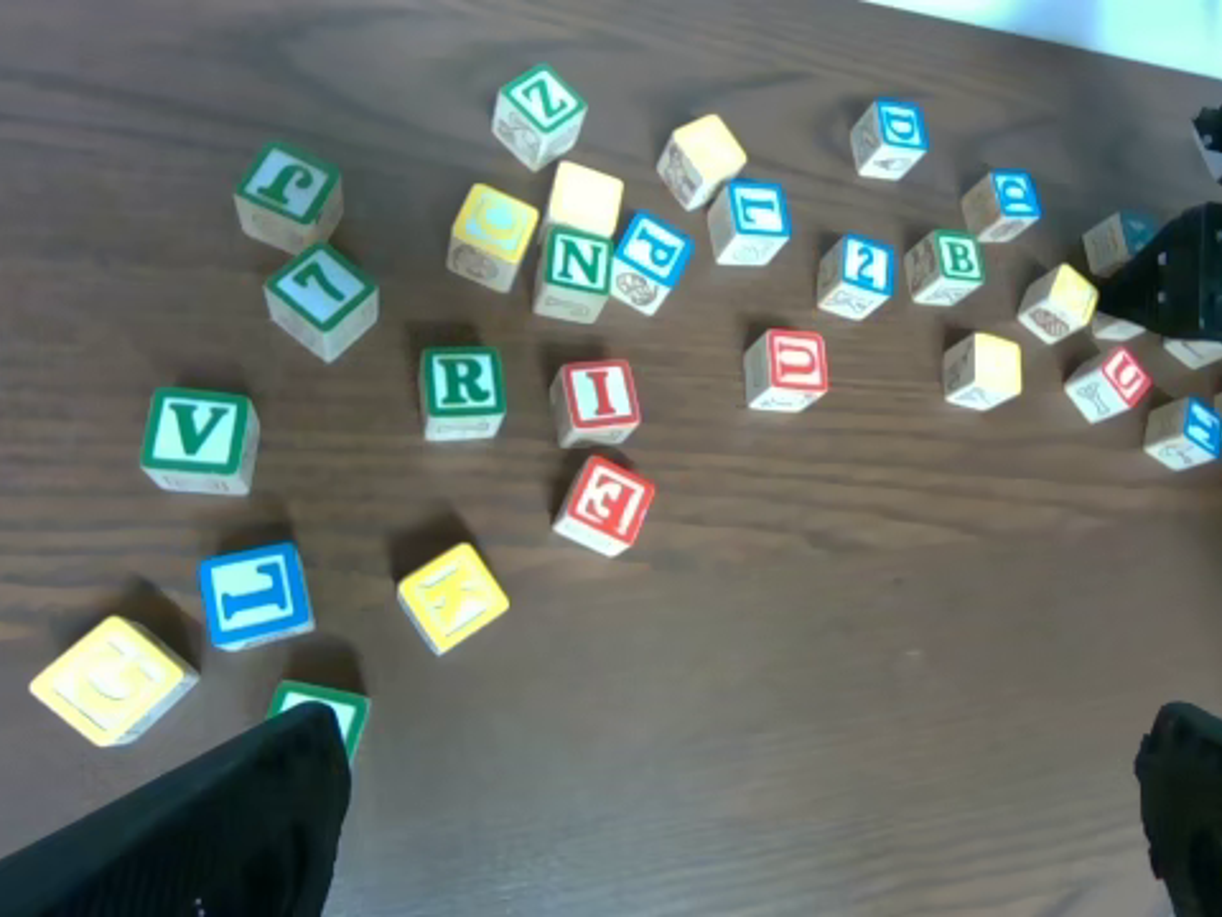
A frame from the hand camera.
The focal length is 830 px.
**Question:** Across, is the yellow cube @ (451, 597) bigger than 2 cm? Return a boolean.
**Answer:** True

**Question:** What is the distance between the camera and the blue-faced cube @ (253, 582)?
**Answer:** Roughly 28.3 cm.

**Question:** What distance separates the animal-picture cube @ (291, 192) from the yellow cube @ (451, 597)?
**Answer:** Roughly 17.3 cm.

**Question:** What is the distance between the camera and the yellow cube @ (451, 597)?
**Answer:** Roughly 30.7 cm.

